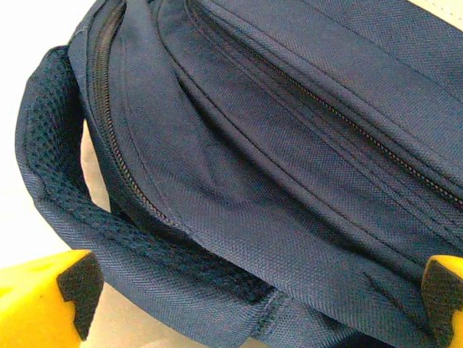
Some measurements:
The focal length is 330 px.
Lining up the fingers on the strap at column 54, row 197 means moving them seven centimetres to the left and one centimetre up.
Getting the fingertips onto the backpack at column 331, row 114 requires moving two centimetres to the right, three centimetres up and four centimetres forward.
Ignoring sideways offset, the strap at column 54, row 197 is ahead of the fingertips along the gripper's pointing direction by two centimetres.
